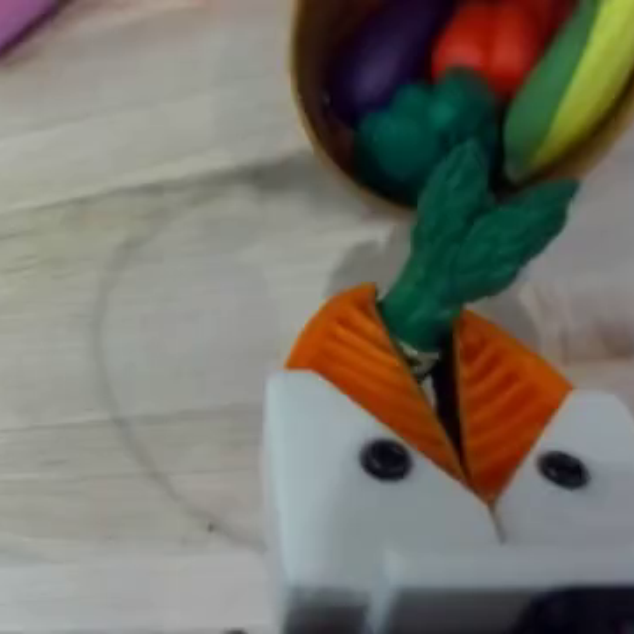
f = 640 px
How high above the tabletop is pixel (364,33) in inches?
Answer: About 3.4 inches
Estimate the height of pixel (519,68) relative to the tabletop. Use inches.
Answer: About 4.1 inches
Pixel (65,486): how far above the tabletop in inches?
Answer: About 0.0 inches
